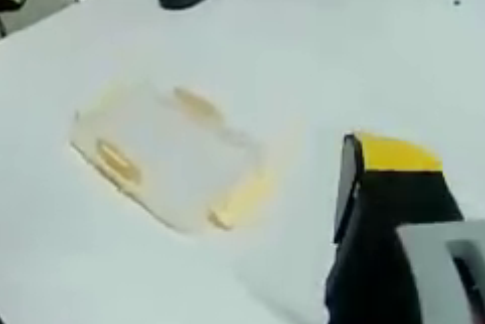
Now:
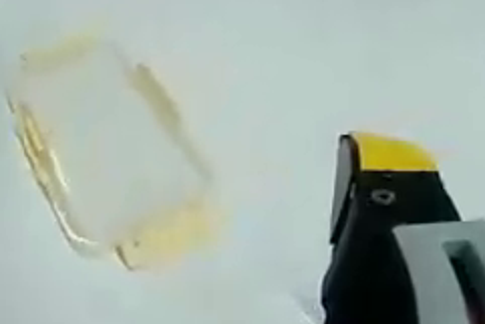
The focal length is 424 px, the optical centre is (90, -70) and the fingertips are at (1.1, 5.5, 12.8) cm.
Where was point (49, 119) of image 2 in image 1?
[115, 148]
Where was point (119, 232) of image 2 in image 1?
[207, 206]
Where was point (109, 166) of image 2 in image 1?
[177, 164]
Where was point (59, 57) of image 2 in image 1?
[106, 103]
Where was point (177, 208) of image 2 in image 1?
[244, 176]
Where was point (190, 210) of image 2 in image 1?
[254, 174]
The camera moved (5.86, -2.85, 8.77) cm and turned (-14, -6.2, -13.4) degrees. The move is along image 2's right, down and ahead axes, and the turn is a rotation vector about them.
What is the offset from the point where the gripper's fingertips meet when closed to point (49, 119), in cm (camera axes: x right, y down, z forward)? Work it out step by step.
Same point in image 1: (115, 148)
Lens distortion: too large to triangulate
Depth by eye ≈ 30.0 cm
Right of the camera ≈ -3.2 cm
Down from the camera ≈ 14.5 cm
Offset = (right, down, depth) − fingertips = (-3.2, 14.5, 30.0) − (1.1, 5.5, 12.8) = (-4.3, 9.0, 17.2) cm
Would the fingertips close on that exact spot? no
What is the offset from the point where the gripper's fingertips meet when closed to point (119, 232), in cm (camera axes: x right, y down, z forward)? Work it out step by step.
Same point in image 1: (207, 206)
Lens distortion: significant, but it mostly cancels in the depth
Corrected for the turn = (207, 206) rotated by (14, 6.2, 13.4) degrees = (190, 104)
Disparity in y = 104 − 232 = -128 px
Pixels from centre = 104 − (-70) = 174 px
Depth = (focal length × move down − pixels from centre × move ahead) ÷ disparity = (424 × (-2.85) − 174 × 8.77) ÷ (-128) = (-1208.4 − 1525.98) ÷ (-128) = -2734.38 ÷ (-128) = 21.4 cm
Right of the camera ≈ 1.8 cm
Down from the camera ≈ 18.7 cm
Offset = (right, down, depth) − fingertips = (1.8, 18.7, 21.4) − (1.1, 5.5, 12.8) = (0.7, 13.2, 8.6) cm
Would the fingertips close on that exact spot? no
